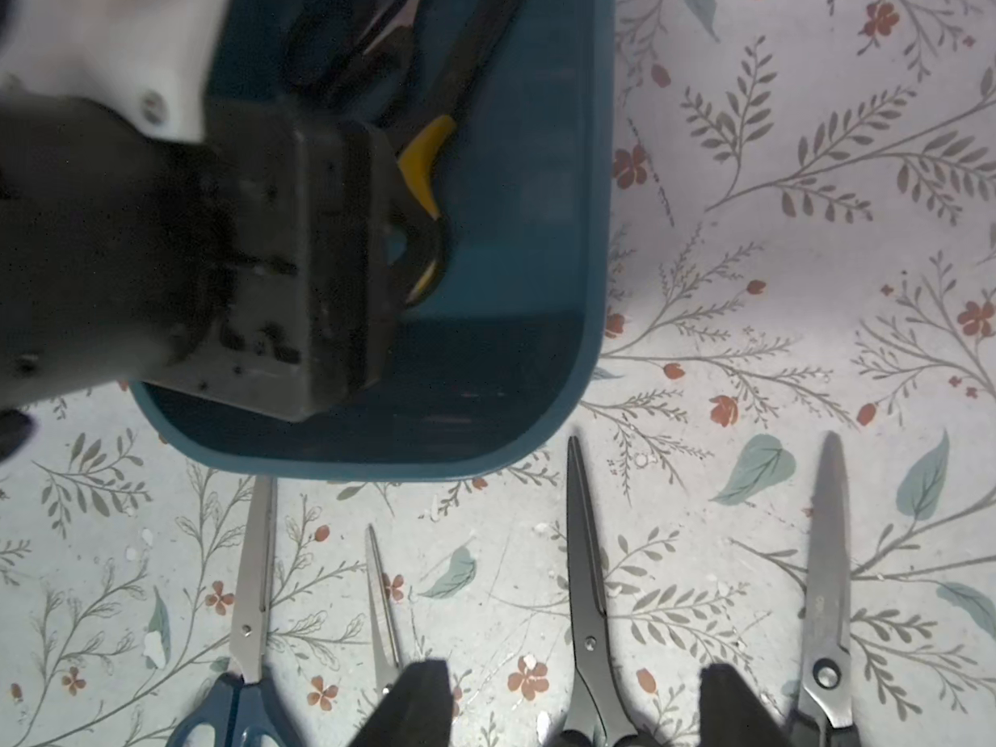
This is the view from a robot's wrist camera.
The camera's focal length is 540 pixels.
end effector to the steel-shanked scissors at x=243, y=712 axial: 8.8 centimetres
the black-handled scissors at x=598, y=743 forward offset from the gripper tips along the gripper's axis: 7.3 centimetres
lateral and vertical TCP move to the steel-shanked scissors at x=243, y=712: left by 14.2 centimetres / down by 13.4 centimetres
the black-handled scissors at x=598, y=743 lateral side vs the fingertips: right
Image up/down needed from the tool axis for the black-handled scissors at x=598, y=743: down
